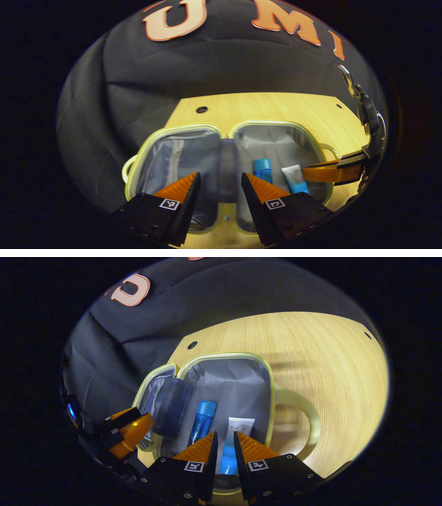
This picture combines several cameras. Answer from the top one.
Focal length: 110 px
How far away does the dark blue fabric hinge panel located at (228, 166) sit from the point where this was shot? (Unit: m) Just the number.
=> 0.208
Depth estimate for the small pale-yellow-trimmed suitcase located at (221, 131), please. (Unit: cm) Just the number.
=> 30.1
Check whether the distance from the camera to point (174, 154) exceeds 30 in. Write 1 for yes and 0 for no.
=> 0
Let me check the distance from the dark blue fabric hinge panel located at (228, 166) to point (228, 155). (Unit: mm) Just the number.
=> 28
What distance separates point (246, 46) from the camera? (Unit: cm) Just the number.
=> 32.3
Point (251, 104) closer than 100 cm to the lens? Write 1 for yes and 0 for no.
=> 1
